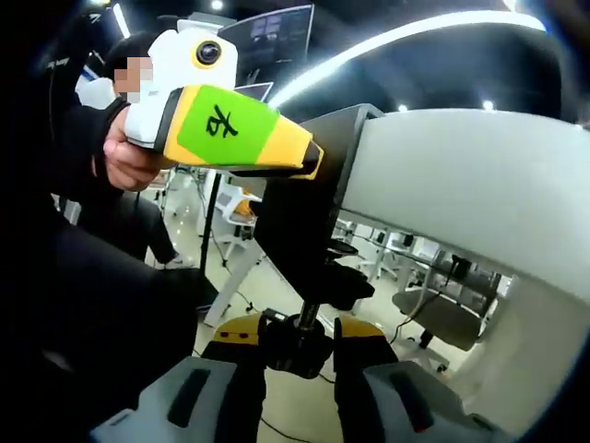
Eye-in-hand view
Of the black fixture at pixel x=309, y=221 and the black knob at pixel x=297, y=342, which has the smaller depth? black fixture
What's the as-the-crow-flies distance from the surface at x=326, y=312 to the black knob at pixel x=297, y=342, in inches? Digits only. 53
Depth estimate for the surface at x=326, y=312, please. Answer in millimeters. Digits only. 1278
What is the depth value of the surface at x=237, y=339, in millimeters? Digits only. 74
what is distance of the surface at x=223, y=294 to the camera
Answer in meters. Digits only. 0.76
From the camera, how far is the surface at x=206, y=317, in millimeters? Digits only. 779
